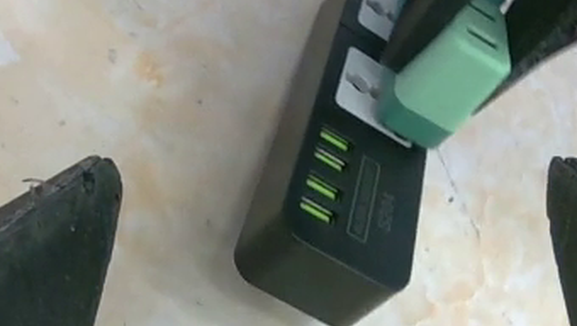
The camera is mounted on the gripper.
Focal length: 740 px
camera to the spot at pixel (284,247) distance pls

The spot at pixel (284,247) lies at roughly 8.9 inches from the camera.

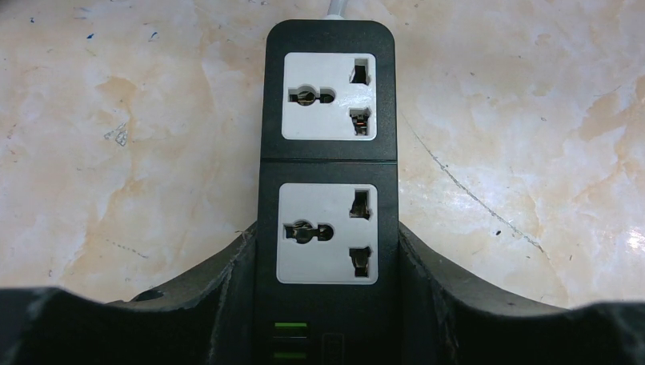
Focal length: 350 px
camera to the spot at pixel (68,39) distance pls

The spot at pixel (68,39) lies at roughly 7.3 inches from the camera.

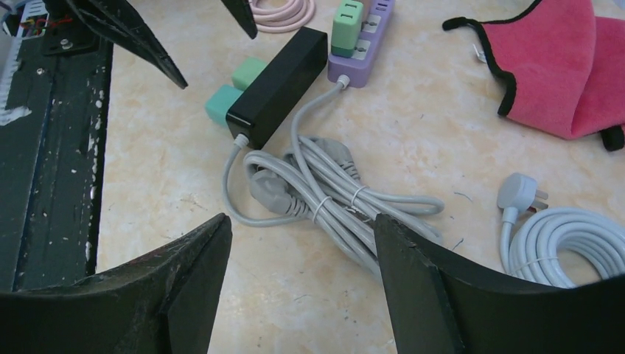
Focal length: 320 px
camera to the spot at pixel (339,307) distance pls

The spot at pixel (339,307) lies at roughly 10.8 inches from the camera.

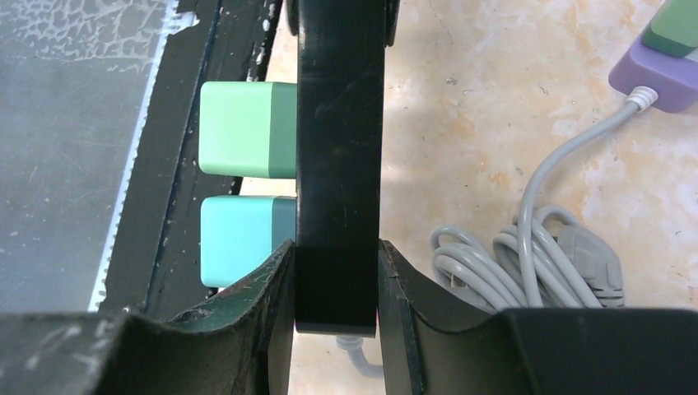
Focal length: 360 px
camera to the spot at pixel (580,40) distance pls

The spot at pixel (580,40) lies at roughly 9.8 inches from the camera.

